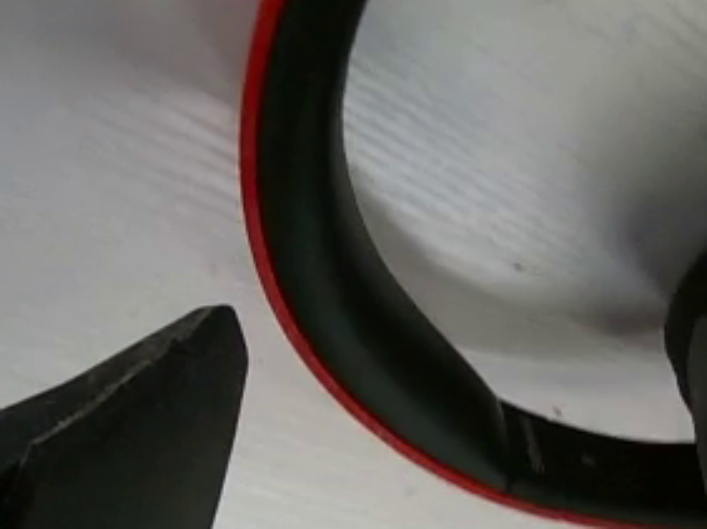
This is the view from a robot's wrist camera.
Can you tell how far the point at (x=206, y=272) is from the camera?
8.3 inches, roughly.
Kindly provide the distance between the point at (x=409, y=527) and the point at (x=633, y=8).
Straight line: 5.8 inches.
what depth is the point at (x=204, y=41) at
It's 7.3 inches away.
Depth reading at the point at (x=565, y=136)?
Its depth is about 8.2 inches.
How far back from the lens is the point at (x=209, y=244)?
About 8.2 inches from the camera.
Can you tell if the point at (x=33, y=492) is more than 1.5 inches away from the camera?
yes
